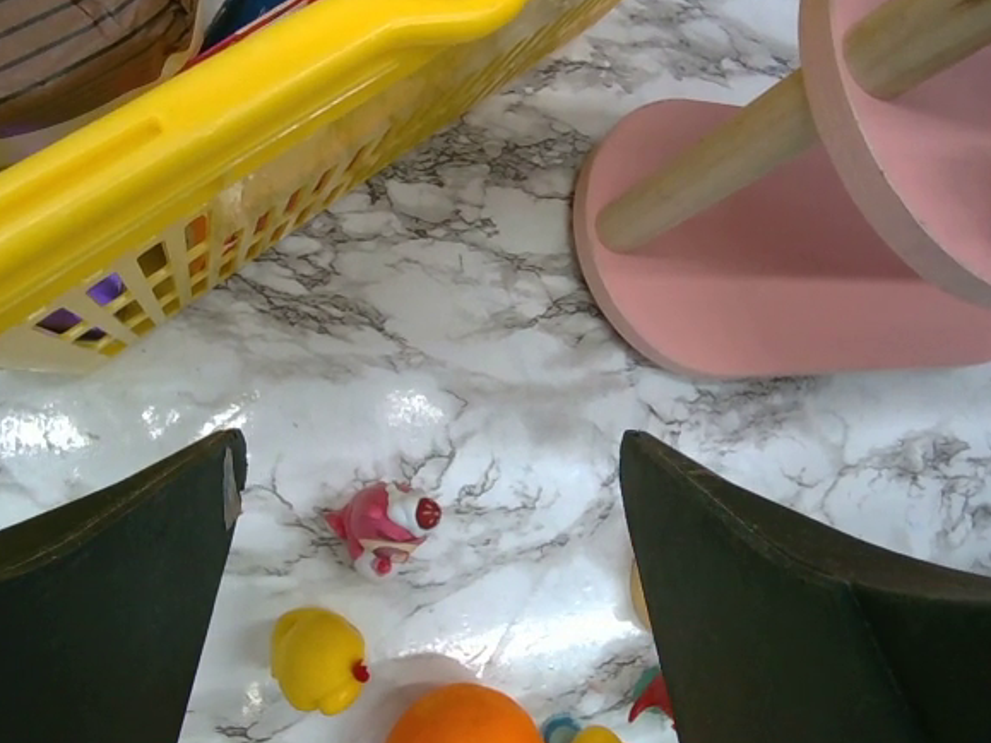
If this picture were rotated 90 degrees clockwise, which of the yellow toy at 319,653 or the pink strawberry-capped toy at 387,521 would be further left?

the yellow toy

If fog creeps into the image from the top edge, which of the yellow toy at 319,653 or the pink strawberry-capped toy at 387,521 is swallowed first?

the pink strawberry-capped toy

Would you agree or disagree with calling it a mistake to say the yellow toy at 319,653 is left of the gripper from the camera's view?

disagree

